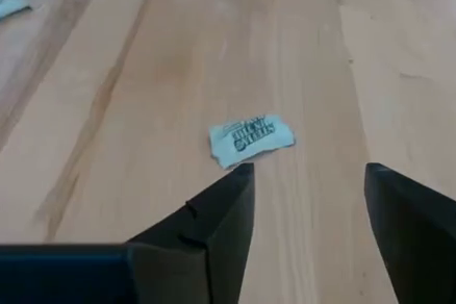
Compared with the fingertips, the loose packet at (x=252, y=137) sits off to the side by 1.1 inches left.
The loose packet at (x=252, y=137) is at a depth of 8.9 inches.
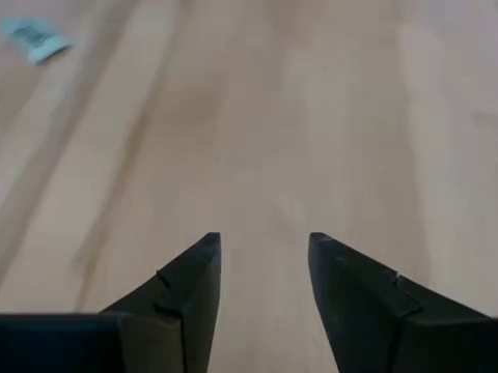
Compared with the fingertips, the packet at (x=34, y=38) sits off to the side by 6.8 inches left.
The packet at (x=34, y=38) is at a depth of 10.8 inches.
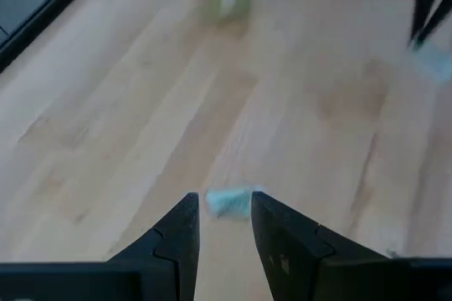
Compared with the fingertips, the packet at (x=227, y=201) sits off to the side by 0.7 inches right.
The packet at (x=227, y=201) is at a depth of 10.5 inches.
